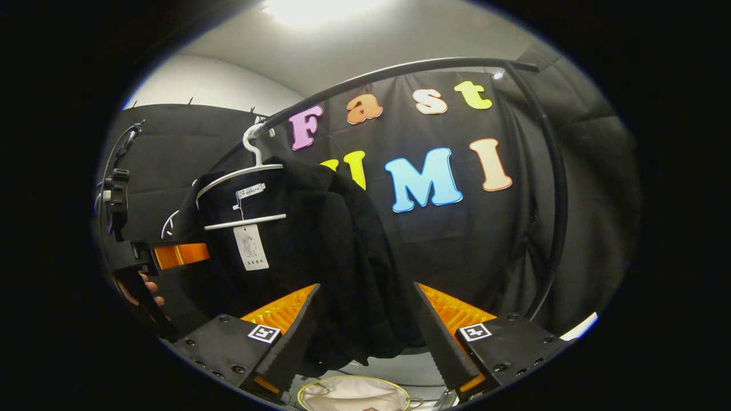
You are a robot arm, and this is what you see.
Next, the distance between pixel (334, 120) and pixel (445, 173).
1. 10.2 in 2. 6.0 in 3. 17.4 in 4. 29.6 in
4.
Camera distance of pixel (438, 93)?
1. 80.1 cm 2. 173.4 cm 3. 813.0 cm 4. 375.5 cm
1.
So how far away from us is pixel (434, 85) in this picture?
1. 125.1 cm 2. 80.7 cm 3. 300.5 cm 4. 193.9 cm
2.
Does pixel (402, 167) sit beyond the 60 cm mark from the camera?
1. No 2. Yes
2.
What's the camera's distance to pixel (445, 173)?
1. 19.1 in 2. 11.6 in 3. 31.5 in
3.
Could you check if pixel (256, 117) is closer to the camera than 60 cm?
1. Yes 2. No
2.
